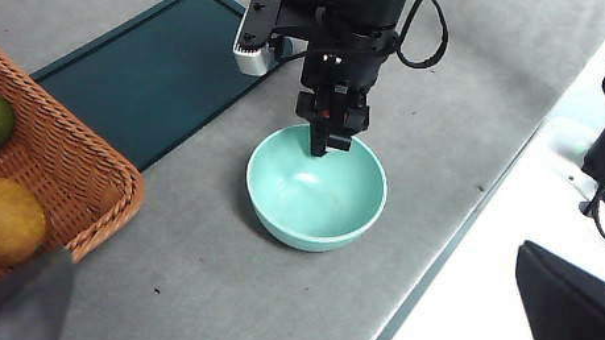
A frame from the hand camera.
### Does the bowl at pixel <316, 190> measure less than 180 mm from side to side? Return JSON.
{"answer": true}

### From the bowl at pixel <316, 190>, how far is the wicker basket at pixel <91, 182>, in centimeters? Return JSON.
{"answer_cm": 19.9}

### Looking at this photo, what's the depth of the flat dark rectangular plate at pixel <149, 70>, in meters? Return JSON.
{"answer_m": 0.638}

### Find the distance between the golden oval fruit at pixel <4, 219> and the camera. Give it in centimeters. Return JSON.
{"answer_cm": 45.0}

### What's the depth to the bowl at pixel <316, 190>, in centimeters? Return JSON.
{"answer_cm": 55.8}

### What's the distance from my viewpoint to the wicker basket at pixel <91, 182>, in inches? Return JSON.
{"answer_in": 19.8}

